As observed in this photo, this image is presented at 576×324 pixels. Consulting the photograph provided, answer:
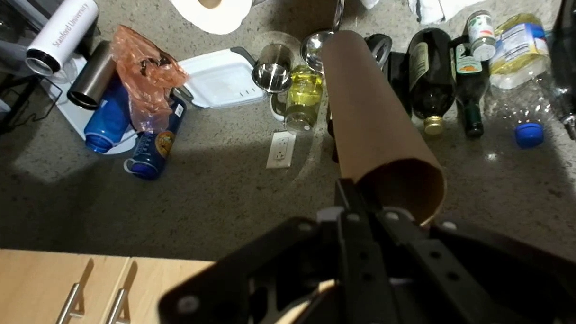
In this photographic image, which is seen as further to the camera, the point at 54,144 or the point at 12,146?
the point at 54,144

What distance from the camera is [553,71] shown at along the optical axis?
68.1 cm

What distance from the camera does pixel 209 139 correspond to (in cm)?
107.5

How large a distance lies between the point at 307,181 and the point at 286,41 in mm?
356

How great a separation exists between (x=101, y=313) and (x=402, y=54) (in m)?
0.800

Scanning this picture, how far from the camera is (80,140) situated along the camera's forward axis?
1.256 metres

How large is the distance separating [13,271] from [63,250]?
57.8 cm

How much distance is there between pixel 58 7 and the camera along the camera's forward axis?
34.50 inches

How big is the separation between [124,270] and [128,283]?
0.022 meters

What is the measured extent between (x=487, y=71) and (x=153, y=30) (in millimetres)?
811

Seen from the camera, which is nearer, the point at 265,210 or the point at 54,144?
the point at 265,210

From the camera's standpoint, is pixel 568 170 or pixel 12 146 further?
pixel 12 146

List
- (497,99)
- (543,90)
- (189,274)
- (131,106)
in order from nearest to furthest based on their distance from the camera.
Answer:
1. (189,274)
2. (543,90)
3. (497,99)
4. (131,106)

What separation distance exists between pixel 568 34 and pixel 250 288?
88.1 centimetres

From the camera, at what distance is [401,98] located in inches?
30.70

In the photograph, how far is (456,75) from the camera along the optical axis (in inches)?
28.91

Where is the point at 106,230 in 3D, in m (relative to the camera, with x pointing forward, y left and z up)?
(1.074, 0.560, -0.212)

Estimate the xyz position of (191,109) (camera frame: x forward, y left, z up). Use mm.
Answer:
(1198, 332, 182)

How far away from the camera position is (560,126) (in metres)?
0.667

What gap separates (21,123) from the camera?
3.263 feet

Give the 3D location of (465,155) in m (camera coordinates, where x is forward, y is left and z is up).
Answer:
(0.719, -0.367, 0.013)

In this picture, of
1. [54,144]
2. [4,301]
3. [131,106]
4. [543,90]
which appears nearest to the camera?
[4,301]

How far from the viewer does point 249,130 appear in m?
1.019
